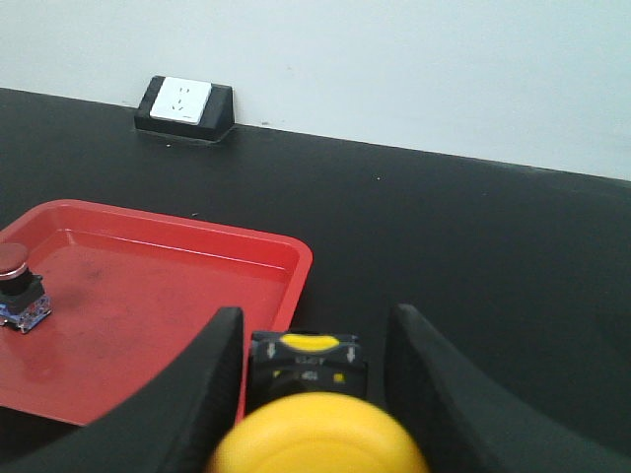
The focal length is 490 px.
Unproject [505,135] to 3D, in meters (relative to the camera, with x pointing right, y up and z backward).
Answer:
(0.316, 0.141, -0.815)

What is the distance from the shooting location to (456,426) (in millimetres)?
73

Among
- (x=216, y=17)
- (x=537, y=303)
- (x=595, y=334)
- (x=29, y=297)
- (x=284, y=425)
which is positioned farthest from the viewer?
(x=216, y=17)

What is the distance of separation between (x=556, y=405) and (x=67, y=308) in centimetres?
46.0

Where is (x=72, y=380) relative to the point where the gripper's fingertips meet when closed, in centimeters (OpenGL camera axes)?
(-20.3, -10.4, -29.1)

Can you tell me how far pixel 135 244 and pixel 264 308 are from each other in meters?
0.186

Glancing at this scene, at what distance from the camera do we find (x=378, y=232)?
0.633 m

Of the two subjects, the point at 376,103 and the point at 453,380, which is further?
the point at 376,103

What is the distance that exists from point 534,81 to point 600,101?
105mm

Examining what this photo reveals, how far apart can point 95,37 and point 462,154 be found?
679mm

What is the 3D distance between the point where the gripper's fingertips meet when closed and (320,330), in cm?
36.9

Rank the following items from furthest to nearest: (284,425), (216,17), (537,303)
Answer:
1. (216,17)
2. (537,303)
3. (284,425)

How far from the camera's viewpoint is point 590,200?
29.26 inches

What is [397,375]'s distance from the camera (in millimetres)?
108

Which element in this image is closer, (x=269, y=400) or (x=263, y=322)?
(x=269, y=400)

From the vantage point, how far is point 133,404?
75 mm

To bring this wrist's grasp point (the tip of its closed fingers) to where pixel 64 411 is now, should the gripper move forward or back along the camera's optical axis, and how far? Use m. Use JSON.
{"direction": "forward", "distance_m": 0.234}

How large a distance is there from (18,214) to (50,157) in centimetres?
16.0

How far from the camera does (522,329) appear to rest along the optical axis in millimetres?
501

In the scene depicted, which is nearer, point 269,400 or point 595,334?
point 269,400

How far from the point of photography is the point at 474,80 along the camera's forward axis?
778mm

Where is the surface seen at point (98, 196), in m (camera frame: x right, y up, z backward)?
(-0.291, 0.032, -0.660)

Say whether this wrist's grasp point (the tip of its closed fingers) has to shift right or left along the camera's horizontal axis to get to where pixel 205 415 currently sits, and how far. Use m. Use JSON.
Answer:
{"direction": "left", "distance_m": 0.018}

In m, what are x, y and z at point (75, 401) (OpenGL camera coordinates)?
(-0.192, -0.146, -0.394)

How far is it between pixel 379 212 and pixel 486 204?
0.166 m

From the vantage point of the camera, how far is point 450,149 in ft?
2.777

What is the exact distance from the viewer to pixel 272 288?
527 millimetres
